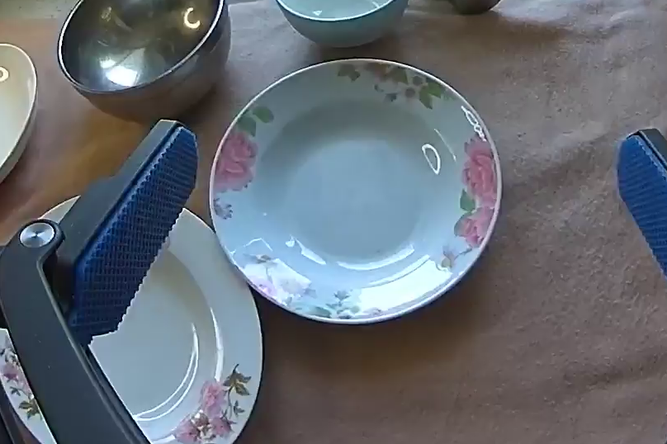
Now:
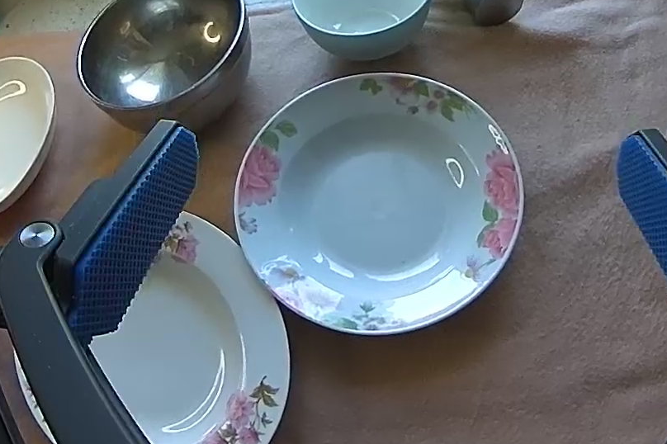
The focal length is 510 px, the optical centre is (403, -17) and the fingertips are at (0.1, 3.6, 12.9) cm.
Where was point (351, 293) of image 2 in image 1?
[323, 280]
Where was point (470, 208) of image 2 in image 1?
[448, 196]
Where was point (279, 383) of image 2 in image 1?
[252, 372]
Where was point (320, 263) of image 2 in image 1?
[292, 248]
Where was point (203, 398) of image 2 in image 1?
[176, 385]
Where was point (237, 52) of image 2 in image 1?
[215, 37]
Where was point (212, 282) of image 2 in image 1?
[186, 268]
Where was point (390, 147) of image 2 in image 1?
[368, 134]
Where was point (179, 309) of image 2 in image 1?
[153, 295]
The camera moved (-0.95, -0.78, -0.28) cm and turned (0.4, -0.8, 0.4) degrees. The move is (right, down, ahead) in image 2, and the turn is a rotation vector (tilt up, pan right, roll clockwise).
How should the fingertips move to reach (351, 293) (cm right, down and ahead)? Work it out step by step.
In image 1: (323, 280)
Lens distortion: too large to triangulate
Depth by eye ~ 25.8 cm
Right of the camera ~ -3.1 cm
Down from the camera ~ 18.2 cm
Offset = (right, down, depth) - fingertips = (-3.1, 18.2, 25.8) - (0.1, 3.6, 12.9) = (-3.2, 14.6, 12.9) cm
Between the fingers? no
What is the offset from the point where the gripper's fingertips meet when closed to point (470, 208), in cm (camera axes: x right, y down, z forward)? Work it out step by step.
In image 1: (448, 196)
Lens distortion: too large to triangulate
Depth by eye ~ 29.5 cm
Right of the camera ~ 4.2 cm
Down from the camera ~ 14.1 cm
Offset = (right, down, depth) - fingertips = (4.2, 14.1, 29.5) - (0.1, 3.6, 12.9) = (4.1, 10.5, 16.6) cm
Between the fingers? no
